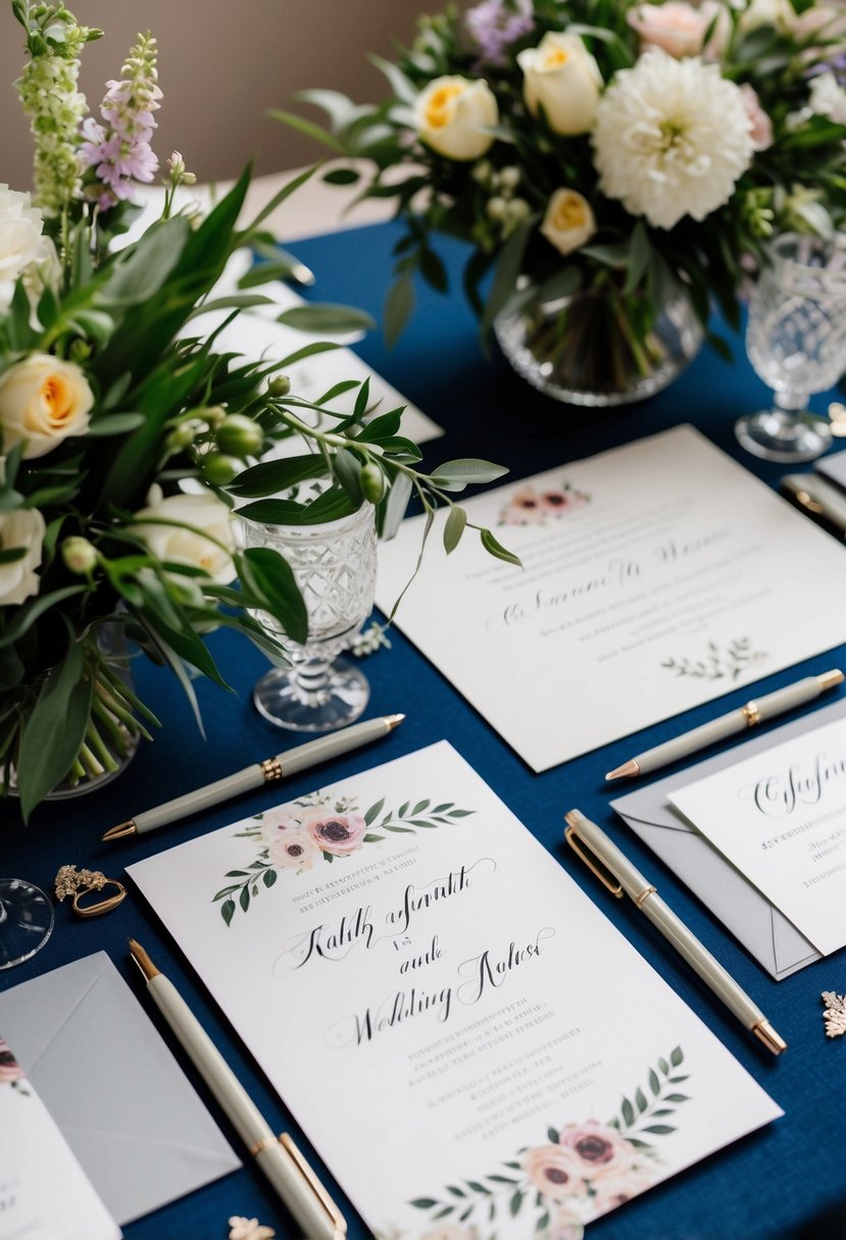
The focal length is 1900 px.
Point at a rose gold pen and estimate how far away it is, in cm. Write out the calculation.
Position in the image: (258, 774)
Opposite edges: (104, 838), (404, 717)
Size in the image = √((404 − 104)² + (838 − 717)²) = 323 px
Physical size ≈ 13.6 cm
Depth = focal length × physical size / size in the image = 1900 × 13.6 / 323 = 80.0 cm
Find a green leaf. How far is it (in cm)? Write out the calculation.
Position in the image: (55, 728)
Opposite edges: (25, 820), (69, 626)
Size in the image = √((69 − 25)² + (820 − 626)²) = 199 px
Physical size ≈ 7.4 cm
Depth = focal length × physical size / size in the image = 1900 × 7.4 / 199 = 70.7 cm
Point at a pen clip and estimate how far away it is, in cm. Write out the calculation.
Position in the image: (314, 1184)
Opposite edges: (282, 1132), (345, 1234)
Size in the image = √((345 − 282)² + (1234 − 1132)²) = 120 px
Physical size ≈ 4.2 cm
Depth = focal length × physical size / size in the image = 1900 × 4.2 / 120 = 66.5 cm
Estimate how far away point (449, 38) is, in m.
1.02
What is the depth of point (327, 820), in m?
0.79
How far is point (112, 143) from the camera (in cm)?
71.6
